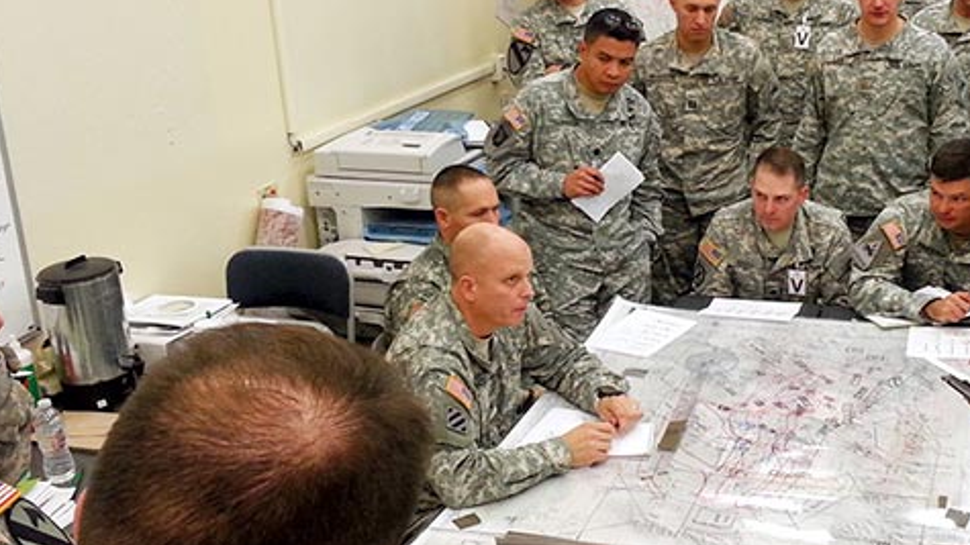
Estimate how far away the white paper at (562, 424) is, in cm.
242.2
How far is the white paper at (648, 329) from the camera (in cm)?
298.4
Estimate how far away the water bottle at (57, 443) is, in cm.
249.2
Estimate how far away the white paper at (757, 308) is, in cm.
315.0
